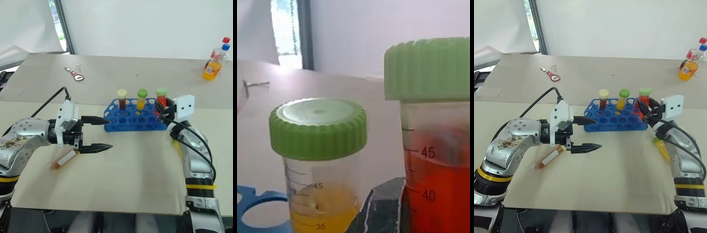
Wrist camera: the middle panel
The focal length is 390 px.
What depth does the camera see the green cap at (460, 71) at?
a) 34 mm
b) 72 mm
b)
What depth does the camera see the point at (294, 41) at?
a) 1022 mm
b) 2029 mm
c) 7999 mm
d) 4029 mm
a)
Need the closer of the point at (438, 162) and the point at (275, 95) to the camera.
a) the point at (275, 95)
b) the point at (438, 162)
b)
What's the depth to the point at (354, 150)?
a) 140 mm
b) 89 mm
a)
